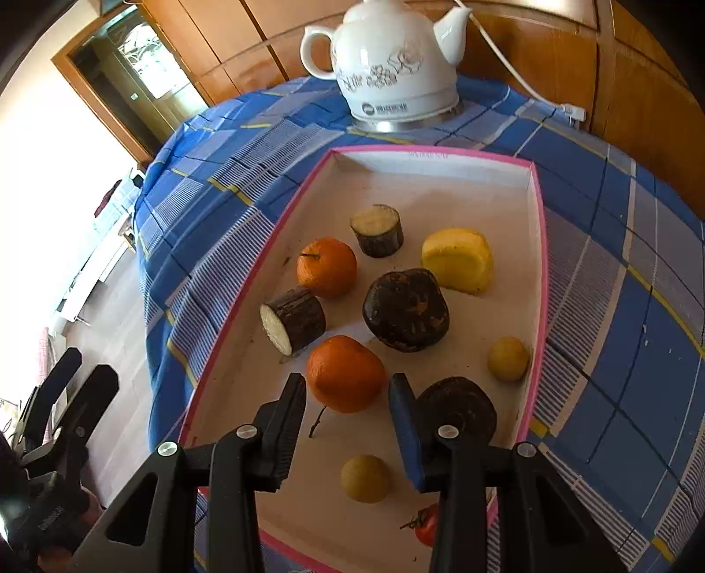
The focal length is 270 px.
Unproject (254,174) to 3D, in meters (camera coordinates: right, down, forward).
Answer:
(-0.119, -0.170, 0.302)

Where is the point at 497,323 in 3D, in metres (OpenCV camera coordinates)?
(0.092, 0.009, 0.148)

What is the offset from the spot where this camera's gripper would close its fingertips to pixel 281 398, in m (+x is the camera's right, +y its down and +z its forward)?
(-0.026, -0.002, -0.031)

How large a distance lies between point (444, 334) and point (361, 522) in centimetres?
12.2

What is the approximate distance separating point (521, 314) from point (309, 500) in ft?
0.572

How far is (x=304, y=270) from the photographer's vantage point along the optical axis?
0.554 ft

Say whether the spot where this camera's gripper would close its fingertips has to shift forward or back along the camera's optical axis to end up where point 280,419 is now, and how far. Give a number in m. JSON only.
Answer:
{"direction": "back", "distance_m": 0.044}

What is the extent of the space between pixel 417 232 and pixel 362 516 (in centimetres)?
19.6

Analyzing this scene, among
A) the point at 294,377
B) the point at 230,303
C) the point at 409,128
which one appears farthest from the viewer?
the point at 409,128

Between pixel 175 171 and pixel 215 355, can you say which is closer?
pixel 215 355

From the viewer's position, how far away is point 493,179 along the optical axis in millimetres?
185

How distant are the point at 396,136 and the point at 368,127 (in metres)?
0.049

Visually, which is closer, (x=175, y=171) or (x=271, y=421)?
(x=271, y=421)

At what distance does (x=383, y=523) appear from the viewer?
0.118 m

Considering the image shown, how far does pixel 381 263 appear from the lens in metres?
0.192

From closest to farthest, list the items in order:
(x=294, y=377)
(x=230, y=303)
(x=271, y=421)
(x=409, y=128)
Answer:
1. (x=271, y=421)
2. (x=294, y=377)
3. (x=230, y=303)
4. (x=409, y=128)

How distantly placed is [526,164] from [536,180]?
2.2 cm

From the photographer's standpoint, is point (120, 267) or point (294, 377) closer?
point (294, 377)

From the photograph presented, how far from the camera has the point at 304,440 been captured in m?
0.154

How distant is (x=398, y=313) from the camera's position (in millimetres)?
140

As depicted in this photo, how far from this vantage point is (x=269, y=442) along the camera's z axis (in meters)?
0.075

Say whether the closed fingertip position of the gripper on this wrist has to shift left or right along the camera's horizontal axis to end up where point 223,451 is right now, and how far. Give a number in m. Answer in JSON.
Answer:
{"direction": "left", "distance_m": 0.037}

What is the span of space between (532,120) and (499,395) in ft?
1.110

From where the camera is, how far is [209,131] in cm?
56.1

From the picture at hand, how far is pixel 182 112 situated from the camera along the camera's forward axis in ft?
8.606

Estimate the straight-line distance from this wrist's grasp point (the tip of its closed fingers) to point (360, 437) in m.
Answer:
0.043

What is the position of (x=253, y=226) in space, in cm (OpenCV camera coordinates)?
(-9.4, -8.2, 25.2)
